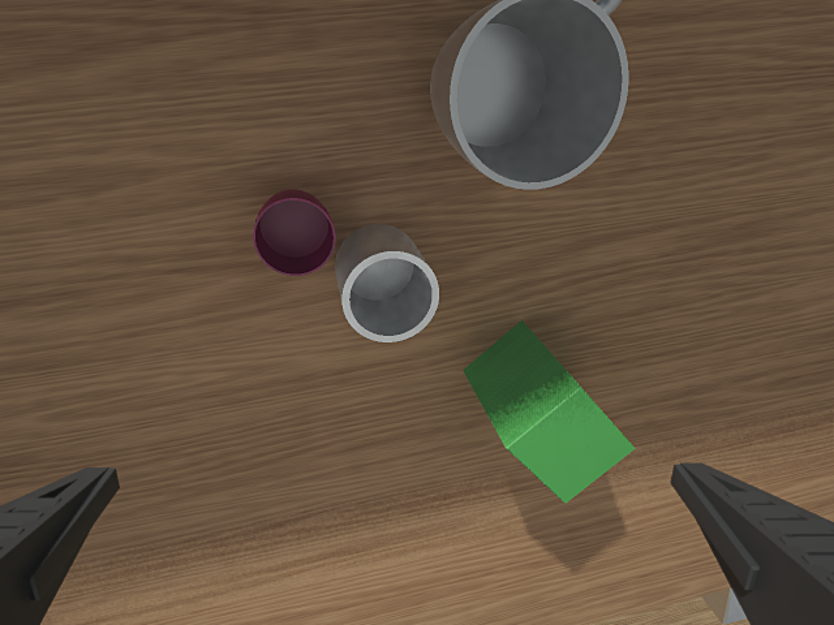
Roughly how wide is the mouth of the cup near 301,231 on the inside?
4.4 cm
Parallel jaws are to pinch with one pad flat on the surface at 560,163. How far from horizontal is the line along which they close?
2 deg
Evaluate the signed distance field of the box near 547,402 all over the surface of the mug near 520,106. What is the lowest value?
11.9 cm
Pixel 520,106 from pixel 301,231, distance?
15.9 cm
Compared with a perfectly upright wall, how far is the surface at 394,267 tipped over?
90 deg
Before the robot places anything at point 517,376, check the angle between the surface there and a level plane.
90 deg
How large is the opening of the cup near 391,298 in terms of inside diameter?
4.9 cm
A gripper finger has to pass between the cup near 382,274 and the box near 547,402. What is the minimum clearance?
7.9 cm
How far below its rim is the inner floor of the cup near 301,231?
2.8 cm
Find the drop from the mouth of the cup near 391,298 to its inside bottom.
5.7 cm
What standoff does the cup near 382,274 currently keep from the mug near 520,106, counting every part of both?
5.9 cm
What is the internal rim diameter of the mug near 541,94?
8.6 cm
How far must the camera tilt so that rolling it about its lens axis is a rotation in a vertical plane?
63 deg
